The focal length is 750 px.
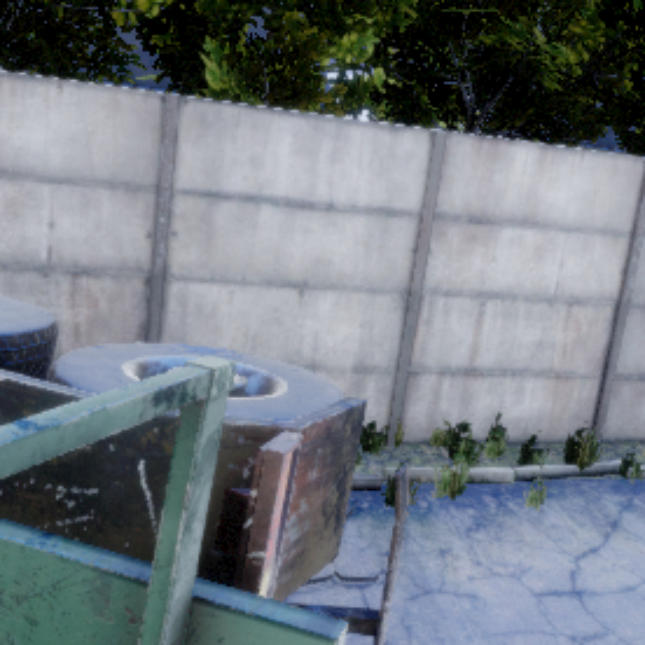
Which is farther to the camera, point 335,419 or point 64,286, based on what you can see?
point 64,286

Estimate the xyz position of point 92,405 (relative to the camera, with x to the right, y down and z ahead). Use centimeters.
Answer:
(-47, 16, 170)

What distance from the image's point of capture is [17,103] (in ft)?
23.6

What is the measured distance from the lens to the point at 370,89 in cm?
944

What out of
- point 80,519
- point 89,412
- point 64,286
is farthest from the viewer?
point 64,286

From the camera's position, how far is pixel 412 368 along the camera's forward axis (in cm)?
880

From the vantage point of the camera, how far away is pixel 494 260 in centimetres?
851

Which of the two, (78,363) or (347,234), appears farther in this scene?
(347,234)

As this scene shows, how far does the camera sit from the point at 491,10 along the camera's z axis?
10.6 metres

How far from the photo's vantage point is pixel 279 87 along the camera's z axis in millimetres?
7660

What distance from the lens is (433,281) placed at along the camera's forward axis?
8475mm

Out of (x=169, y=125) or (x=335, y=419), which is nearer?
(x=335, y=419)

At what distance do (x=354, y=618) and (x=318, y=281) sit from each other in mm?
5301

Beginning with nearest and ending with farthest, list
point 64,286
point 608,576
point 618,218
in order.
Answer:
point 608,576 → point 64,286 → point 618,218

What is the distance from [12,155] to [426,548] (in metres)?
5.35

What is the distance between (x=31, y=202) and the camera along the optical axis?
7.52 meters

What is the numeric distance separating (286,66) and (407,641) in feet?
18.1

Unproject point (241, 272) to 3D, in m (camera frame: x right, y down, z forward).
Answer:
(-0.81, -0.57, 8.04)

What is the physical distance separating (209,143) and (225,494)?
5343mm

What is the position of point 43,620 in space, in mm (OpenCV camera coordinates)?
(-832, 891, 2558)

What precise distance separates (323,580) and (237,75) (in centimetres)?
501

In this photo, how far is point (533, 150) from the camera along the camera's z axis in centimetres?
813

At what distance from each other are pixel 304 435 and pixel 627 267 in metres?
7.15
